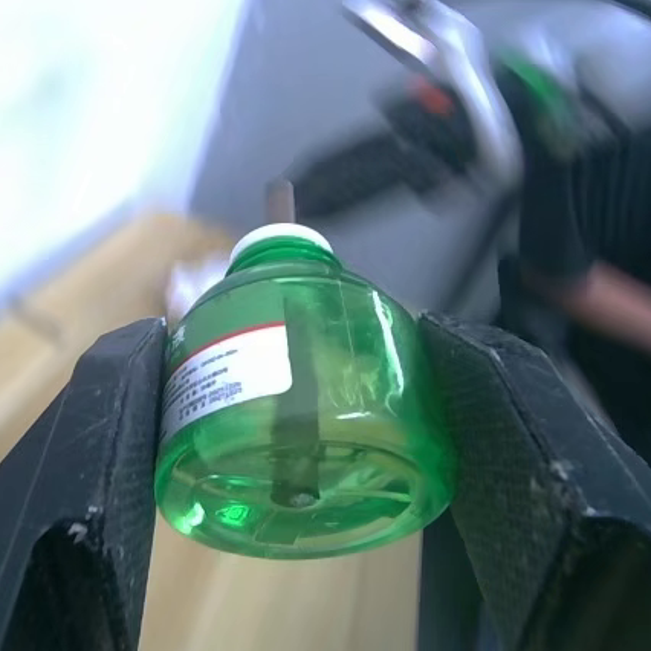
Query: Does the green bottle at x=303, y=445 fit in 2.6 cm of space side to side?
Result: No
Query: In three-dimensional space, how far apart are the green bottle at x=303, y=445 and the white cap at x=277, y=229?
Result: 5.0 cm
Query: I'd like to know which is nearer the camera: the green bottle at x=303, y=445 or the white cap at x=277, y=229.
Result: The green bottle
